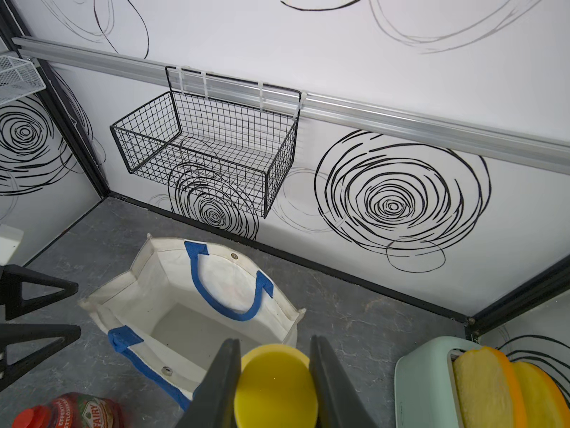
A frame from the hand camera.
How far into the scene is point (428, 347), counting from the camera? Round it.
About 43 centimeters from the camera.
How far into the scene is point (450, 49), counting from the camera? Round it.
About 32 centimeters from the camera.
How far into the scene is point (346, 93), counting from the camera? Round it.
About 39 centimeters from the camera.
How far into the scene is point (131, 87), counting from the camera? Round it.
About 54 centimeters from the camera.
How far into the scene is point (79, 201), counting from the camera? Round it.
About 76 centimeters from the camera.
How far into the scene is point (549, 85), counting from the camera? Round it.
About 32 centimeters from the camera.
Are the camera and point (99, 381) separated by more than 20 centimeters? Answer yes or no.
Yes
